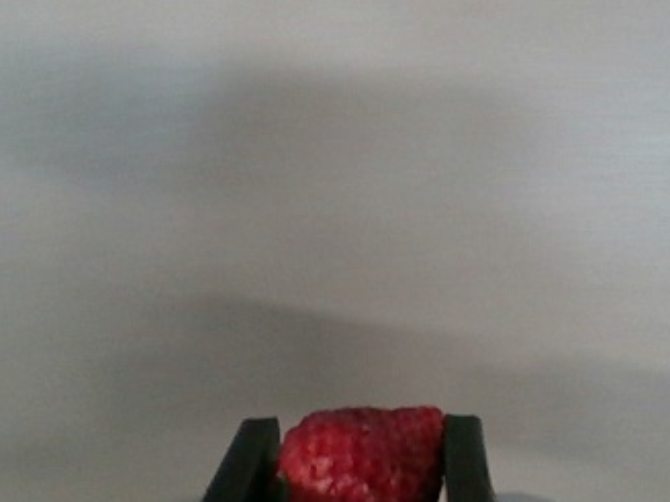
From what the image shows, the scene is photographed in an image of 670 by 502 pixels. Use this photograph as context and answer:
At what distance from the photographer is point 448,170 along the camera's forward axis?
0.219m

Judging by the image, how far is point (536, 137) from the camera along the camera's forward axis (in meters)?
0.213

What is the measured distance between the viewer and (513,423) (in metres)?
0.226

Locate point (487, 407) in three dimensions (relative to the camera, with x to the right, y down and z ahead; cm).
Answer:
(4.3, 4.4, 22.7)

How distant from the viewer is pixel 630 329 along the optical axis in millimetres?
217

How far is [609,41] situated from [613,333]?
3.20 inches

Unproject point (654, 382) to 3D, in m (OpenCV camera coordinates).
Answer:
(0.090, 0.037, 0.218)

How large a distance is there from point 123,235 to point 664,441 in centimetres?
16.5

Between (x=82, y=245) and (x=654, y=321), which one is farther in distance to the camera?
(x=82, y=245)

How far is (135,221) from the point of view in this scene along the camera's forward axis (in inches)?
9.28

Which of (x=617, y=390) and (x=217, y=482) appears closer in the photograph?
(x=217, y=482)

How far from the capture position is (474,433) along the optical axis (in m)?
0.152

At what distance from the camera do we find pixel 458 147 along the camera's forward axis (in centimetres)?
21.7

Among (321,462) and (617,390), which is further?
(617,390)

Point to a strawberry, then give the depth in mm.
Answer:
[354,494], 139 mm

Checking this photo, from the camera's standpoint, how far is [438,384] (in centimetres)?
22.8

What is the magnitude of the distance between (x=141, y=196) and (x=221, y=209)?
2.4cm

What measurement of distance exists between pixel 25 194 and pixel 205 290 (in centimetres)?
6.0
